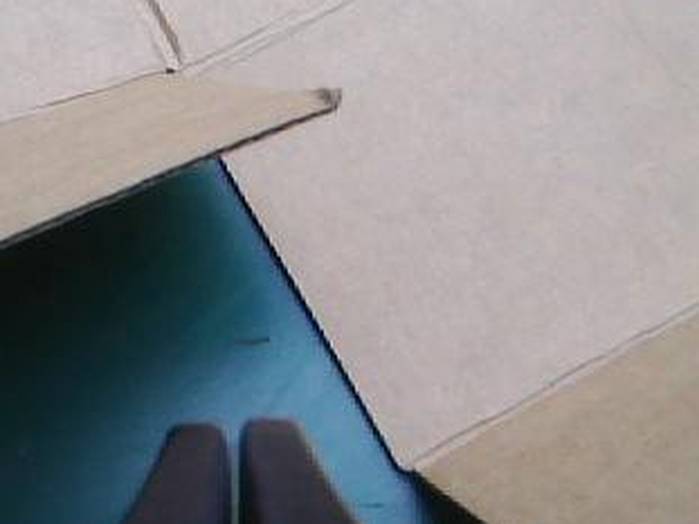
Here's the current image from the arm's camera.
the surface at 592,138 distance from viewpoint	24 cm
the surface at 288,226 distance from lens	23 cm
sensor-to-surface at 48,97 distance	23 cm
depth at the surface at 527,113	24 cm
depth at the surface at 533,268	23 cm
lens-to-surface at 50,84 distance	23 cm
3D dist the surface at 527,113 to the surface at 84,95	10 cm
